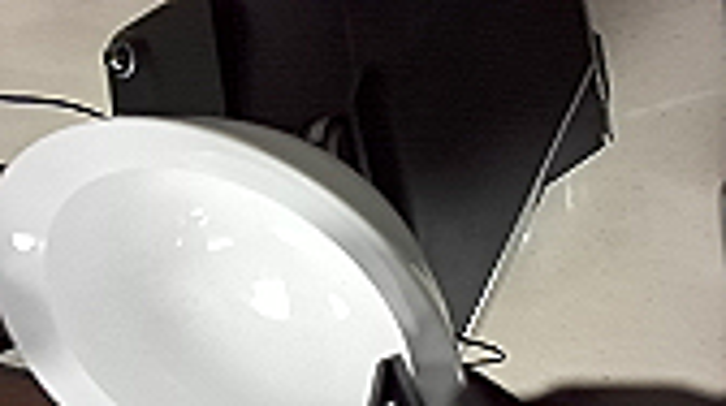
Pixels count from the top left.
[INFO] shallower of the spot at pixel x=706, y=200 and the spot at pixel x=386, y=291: The spot at pixel x=386, y=291
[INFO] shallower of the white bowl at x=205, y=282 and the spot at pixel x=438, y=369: The spot at pixel x=438, y=369
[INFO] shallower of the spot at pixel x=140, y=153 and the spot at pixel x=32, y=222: The spot at pixel x=140, y=153
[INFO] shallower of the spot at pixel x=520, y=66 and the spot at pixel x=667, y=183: The spot at pixel x=520, y=66
